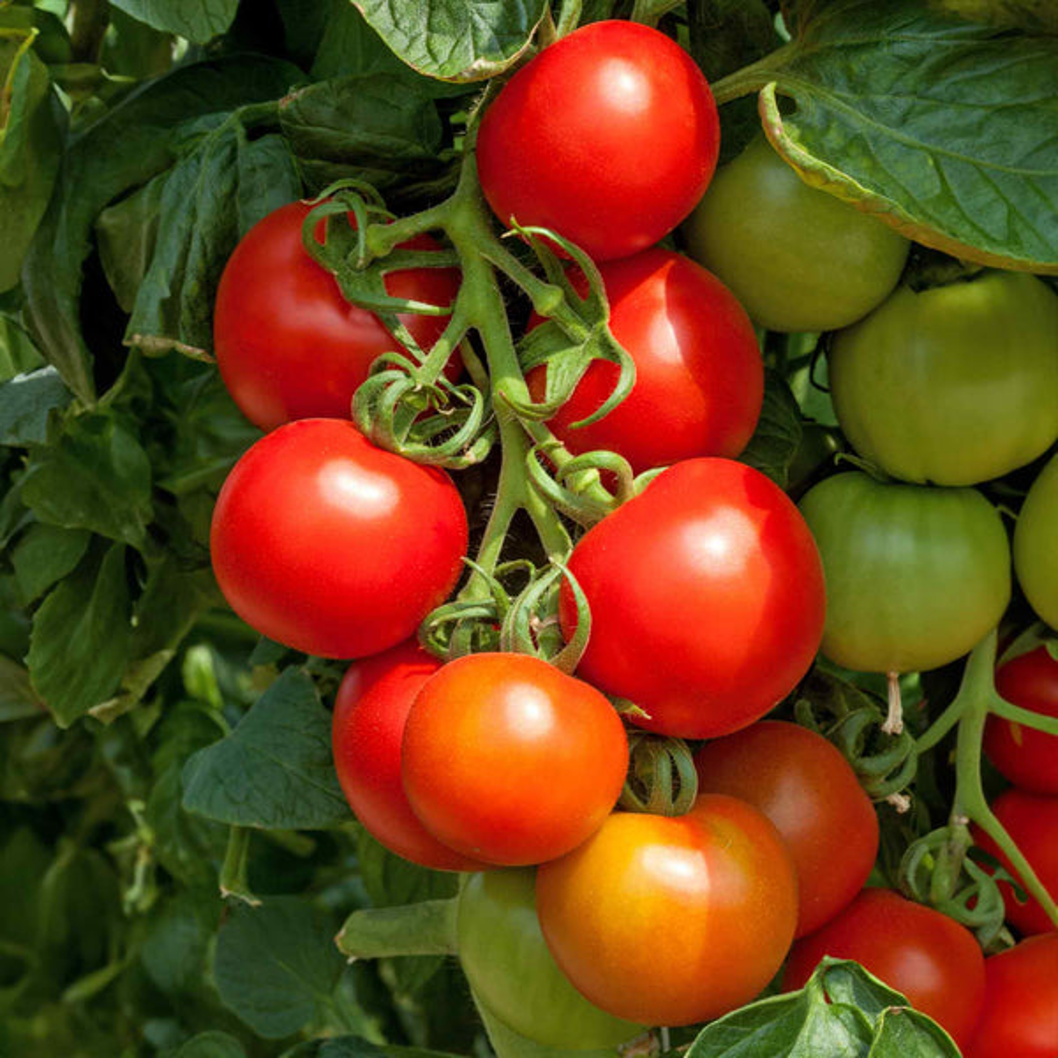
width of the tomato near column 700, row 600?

0.064 m

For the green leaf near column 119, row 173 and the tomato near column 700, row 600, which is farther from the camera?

the green leaf

